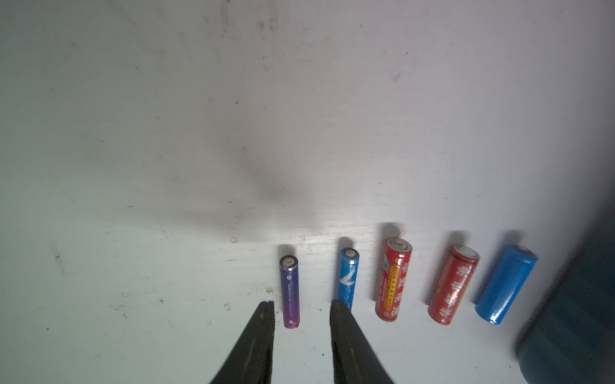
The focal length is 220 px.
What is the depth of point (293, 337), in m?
0.143
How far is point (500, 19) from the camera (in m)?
0.087
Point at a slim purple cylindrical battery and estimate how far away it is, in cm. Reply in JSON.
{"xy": [289, 292], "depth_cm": 11.7}
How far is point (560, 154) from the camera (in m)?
0.111
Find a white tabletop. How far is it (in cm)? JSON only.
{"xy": [166, 166], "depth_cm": 9.7}
